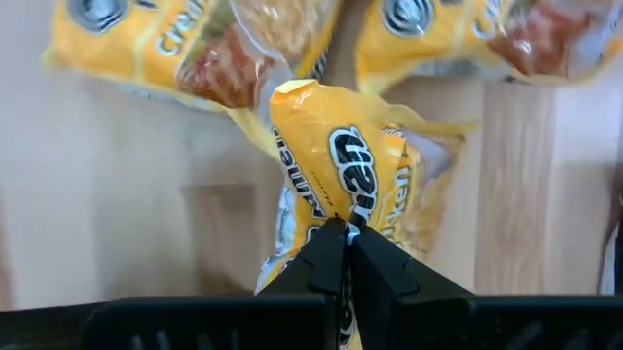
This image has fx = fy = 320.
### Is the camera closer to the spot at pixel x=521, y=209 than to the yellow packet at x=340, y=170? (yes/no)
no

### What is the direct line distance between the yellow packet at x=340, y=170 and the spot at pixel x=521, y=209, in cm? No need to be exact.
approx. 15 centimeters

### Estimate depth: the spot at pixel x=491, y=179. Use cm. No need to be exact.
approx. 19 centimeters

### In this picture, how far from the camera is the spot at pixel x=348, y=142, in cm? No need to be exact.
approx. 10 centimeters

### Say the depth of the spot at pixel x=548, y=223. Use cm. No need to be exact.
approx. 20 centimeters

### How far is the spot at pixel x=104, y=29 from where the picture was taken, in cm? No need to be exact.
approx. 13 centimeters

